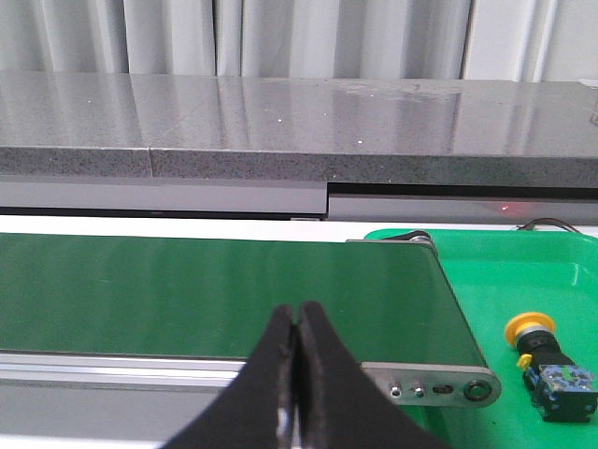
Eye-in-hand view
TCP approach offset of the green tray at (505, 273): 0.342 metres
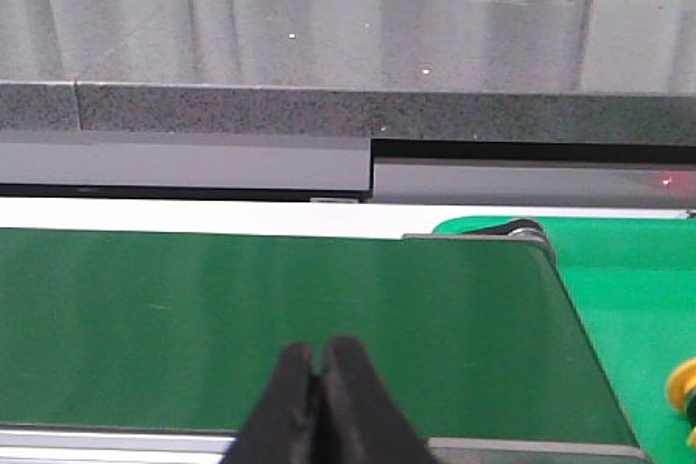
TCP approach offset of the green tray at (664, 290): 0.342 metres
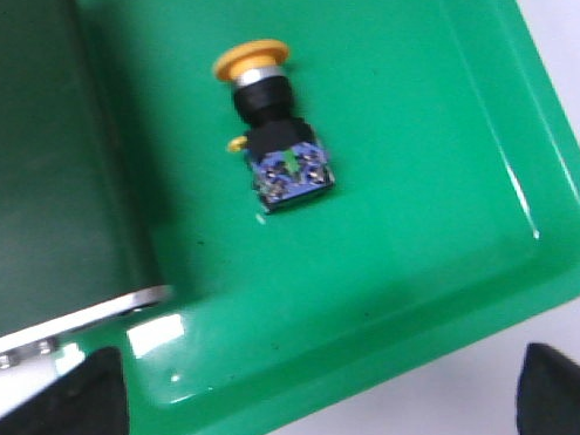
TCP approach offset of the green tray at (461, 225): 0.194 metres
